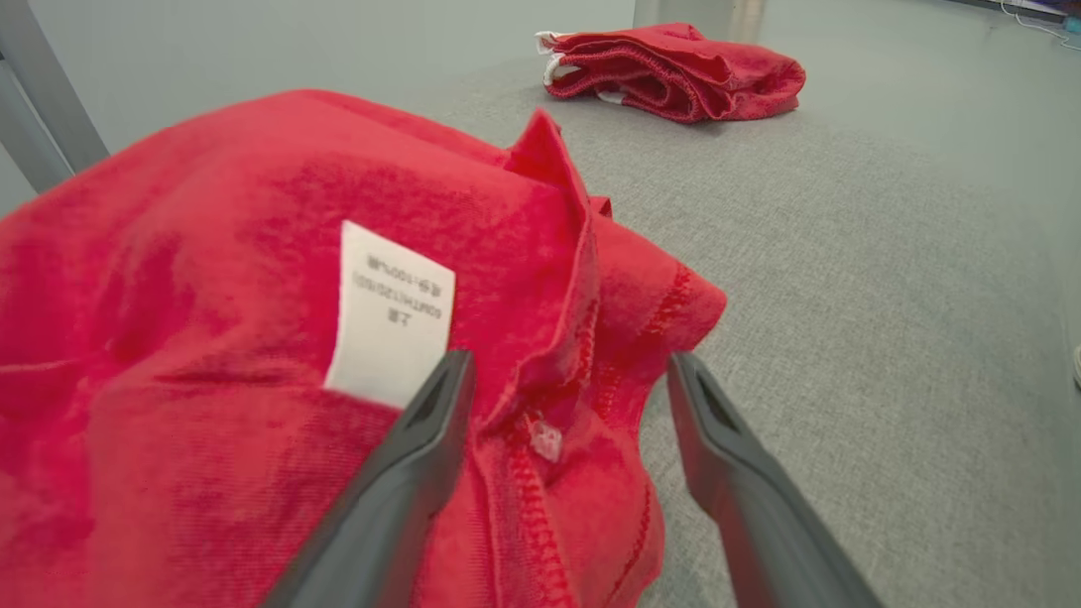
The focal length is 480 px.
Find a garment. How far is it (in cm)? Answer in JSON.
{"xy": [672, 72], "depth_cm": 32.0}
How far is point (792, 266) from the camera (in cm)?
22.6
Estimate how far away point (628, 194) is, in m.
0.259
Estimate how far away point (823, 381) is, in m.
0.179
